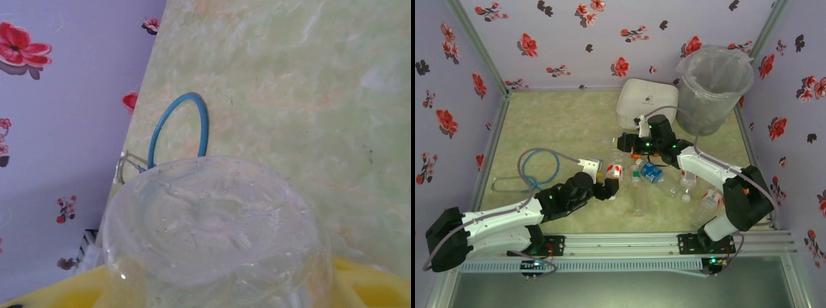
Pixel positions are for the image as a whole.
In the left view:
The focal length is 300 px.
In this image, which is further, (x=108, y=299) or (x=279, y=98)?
(x=279, y=98)

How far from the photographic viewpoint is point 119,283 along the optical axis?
0.073 m

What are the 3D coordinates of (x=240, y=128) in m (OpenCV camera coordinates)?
(0.043, -0.031, 0.349)

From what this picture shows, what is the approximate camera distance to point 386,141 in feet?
0.703

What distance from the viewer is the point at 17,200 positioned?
616mm

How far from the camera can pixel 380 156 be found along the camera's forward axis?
0.709 ft

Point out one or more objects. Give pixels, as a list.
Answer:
- clear bottle [215,215]
- blue cable [191,96]

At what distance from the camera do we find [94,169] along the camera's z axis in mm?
684

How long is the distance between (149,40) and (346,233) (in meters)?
0.602

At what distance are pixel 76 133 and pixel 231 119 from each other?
414mm

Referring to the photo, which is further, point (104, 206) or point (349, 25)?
point (104, 206)

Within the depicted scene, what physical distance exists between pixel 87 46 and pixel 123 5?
11.6 centimetres

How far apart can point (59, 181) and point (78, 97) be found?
0.608ft

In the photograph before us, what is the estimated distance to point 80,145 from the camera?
2.149ft

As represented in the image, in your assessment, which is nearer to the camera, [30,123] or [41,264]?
[30,123]

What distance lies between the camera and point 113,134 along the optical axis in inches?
27.01

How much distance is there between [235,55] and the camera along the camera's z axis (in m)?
0.385

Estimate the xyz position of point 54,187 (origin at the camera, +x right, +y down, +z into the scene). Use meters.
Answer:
(-0.323, 0.072, 0.648)
